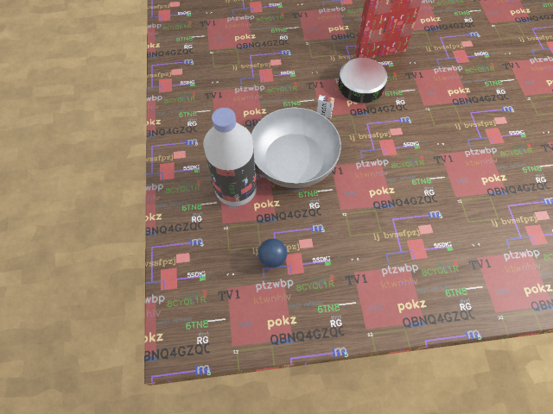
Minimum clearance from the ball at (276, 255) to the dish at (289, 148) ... 9 cm
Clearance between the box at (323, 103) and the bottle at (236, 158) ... 16 cm
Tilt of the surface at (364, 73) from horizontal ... 0°
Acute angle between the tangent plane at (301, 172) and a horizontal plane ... 0°
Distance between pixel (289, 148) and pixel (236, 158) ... 18 cm
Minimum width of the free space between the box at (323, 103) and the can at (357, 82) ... 5 cm
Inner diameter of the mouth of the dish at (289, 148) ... 15 cm
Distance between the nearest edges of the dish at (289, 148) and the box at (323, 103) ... 2 cm
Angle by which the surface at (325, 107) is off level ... 90°
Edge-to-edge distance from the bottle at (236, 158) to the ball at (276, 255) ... 8 cm
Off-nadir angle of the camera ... 27°
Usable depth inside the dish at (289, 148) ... 4 cm
